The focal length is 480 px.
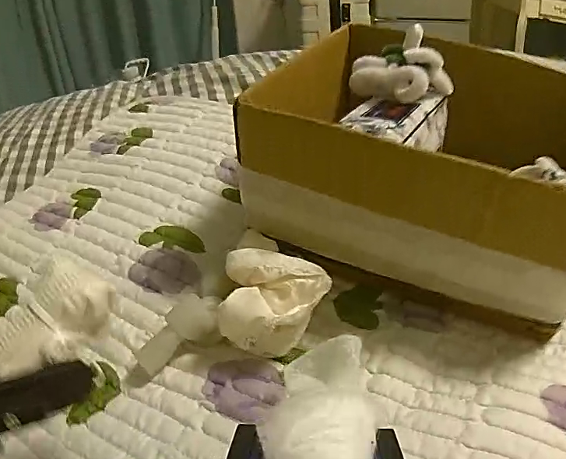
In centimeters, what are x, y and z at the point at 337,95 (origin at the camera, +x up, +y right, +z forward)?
(11.5, 4.4, 39.6)

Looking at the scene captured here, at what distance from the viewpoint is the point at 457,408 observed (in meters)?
0.22

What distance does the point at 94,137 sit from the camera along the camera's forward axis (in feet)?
1.55

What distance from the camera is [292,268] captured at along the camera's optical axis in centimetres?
24.6

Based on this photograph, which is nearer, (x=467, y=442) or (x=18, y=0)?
(x=467, y=442)

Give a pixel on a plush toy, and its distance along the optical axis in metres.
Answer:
(402, 71), 0.287 metres

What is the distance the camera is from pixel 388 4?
1.65m

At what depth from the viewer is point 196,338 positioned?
25.8 cm

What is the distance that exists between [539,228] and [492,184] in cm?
3.3

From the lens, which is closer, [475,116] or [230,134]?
[475,116]

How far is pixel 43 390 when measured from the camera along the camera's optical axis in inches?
5.53

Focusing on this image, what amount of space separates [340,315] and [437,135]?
0.451 feet

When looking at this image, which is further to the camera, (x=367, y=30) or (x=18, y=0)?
(x=18, y=0)

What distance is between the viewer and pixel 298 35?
1.73 metres

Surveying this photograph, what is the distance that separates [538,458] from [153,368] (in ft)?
0.68

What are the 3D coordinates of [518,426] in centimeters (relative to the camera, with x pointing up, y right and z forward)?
(-9.3, 11.5, 20.0)

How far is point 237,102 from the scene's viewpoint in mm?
261

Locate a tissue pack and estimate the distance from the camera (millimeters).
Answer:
[398, 117], 279 millimeters

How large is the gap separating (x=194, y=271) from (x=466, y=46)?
27.0cm
